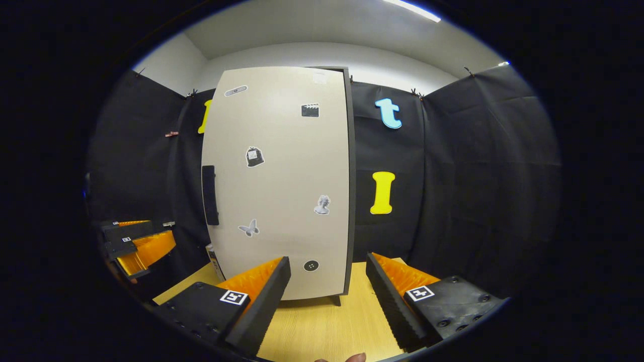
Q: Give the pixel coordinates of a door. If it isn't there, say "None".
A: (282, 191)
Q: What's the camera depth reading for point (367, 175)?
A: 1053 mm
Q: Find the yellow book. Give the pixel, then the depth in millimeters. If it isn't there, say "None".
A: None
Q: Does point (415, 153) or point (321, 112) sit farther from the camera?
A: Point (415, 153)
